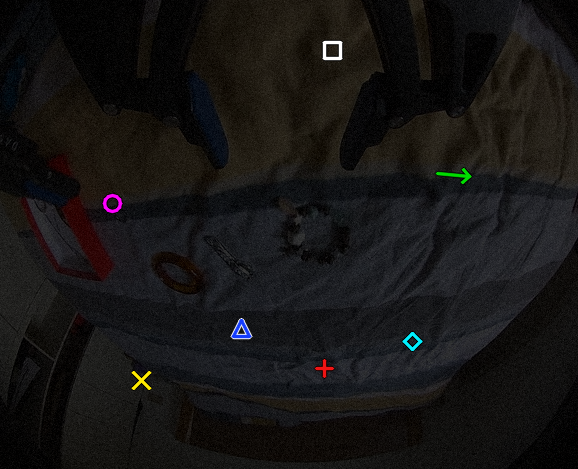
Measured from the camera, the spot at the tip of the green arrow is 16.2 cm away.
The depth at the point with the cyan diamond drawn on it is 39.2 cm.
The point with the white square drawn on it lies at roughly 11.7 cm from the camera.
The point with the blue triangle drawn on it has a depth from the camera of 36.9 cm.
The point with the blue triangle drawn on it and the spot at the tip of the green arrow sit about 41.1 cm from each other.
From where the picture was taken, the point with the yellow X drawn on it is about 135.2 cm away.
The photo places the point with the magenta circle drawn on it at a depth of 21.8 cm.
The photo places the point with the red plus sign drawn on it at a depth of 49.6 cm.
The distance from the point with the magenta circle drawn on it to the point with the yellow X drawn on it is 216.3 cm.
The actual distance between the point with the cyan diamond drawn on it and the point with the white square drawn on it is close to 54.1 cm.
